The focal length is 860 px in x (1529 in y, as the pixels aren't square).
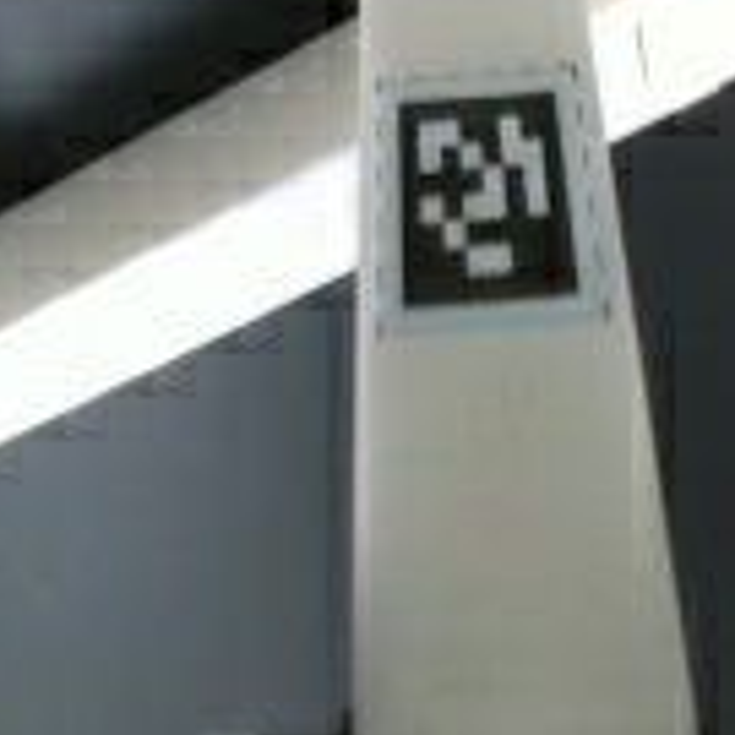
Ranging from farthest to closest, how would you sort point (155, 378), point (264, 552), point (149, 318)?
point (264, 552), point (155, 378), point (149, 318)

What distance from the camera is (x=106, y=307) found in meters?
0.225

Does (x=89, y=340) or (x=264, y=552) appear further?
(x=264, y=552)

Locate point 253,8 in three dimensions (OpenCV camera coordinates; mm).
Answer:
(-29, -51, 223)

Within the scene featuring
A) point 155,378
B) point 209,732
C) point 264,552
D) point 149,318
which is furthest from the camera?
point 209,732

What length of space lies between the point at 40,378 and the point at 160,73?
5.5 centimetres

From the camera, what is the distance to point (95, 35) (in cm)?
23.0

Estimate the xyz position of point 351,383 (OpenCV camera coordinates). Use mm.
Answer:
(-5, 3, 278)

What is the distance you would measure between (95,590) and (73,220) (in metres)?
0.115

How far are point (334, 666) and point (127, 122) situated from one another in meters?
0.155

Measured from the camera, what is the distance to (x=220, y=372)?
27.9 centimetres

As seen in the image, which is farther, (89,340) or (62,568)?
(62,568)

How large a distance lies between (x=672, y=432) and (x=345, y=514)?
114 mm

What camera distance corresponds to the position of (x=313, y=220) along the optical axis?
8.26 inches

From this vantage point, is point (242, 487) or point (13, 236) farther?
point (242, 487)

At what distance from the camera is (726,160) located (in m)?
0.233

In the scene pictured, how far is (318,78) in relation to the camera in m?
0.217

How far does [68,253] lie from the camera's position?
0.233 metres

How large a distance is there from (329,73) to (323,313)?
0.196ft

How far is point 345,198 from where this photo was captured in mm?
206

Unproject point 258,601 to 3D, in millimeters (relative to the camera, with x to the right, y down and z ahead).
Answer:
(-40, 49, 328)

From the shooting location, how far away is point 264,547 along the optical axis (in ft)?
1.034

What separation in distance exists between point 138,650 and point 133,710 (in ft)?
0.082
